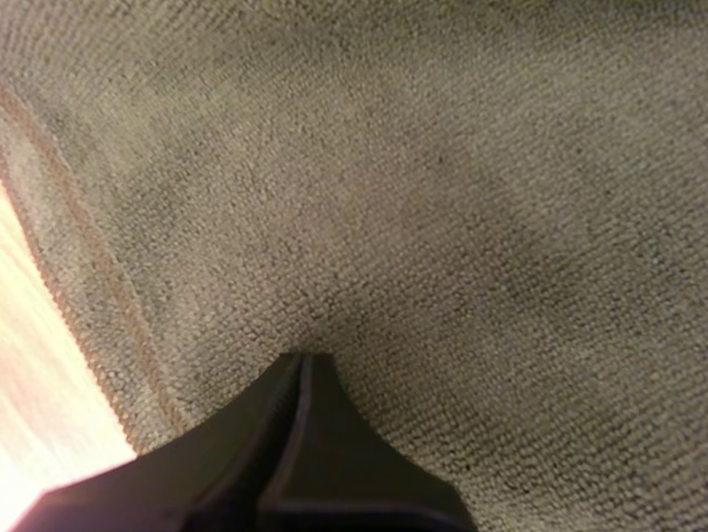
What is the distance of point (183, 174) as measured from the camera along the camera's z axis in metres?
0.176

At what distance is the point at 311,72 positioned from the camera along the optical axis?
171 millimetres

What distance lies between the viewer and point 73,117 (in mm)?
186

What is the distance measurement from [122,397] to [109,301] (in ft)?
0.122

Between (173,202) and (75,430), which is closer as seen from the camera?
(75,430)

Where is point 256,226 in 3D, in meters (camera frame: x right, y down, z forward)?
(-0.036, -0.015, 0.169)

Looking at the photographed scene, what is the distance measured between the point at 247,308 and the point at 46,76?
0.133m

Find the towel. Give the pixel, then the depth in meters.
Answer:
(440,191), 0.159 meters

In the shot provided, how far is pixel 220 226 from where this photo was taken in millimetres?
172

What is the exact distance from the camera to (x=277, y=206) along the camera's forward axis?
16.9cm

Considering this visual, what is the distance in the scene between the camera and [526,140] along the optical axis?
6.15 inches

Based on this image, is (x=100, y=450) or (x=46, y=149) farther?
(x=46, y=149)

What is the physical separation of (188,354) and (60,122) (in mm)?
112

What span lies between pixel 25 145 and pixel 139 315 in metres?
0.090

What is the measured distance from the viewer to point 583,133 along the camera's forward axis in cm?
15.3

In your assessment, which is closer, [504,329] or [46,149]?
[504,329]

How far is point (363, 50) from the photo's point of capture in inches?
6.60

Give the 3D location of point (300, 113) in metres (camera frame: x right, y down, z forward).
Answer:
(-0.020, -0.058, 0.171)
